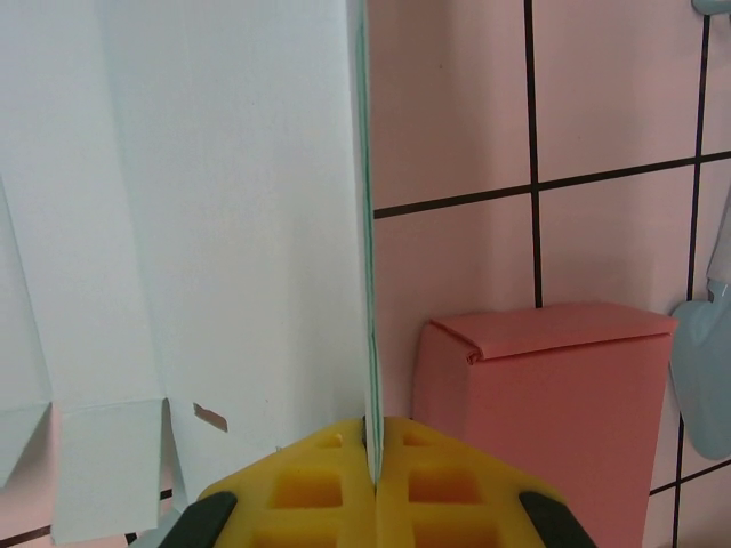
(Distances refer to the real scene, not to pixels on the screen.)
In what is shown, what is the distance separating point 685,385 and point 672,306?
0.147 ft

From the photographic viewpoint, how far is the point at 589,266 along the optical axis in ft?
0.741

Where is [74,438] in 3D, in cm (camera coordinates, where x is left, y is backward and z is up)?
(10.3, -15.8, -5.7)

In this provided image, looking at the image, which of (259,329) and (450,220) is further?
(450,220)

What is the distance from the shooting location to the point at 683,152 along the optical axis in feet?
0.748

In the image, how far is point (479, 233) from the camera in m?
0.203

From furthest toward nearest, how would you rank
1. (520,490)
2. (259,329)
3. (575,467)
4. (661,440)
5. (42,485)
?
(661,440) > (575,467) > (42,485) > (259,329) > (520,490)

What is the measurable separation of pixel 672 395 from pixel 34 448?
1.038 ft

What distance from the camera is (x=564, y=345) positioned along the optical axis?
177 mm

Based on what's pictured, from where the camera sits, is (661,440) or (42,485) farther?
(661,440)

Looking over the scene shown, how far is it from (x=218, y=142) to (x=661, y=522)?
0.343 metres

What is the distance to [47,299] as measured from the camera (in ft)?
0.499

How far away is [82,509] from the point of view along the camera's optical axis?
151 mm

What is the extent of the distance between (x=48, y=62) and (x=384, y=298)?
14.3cm

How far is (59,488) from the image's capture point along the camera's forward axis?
0.152 metres

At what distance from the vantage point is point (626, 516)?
0.685 ft

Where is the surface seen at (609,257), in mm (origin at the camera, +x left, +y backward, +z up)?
(-124, -228, 11)

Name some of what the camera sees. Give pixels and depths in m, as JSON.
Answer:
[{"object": "small pink folded box", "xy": [537, 421], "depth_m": 0.180}]
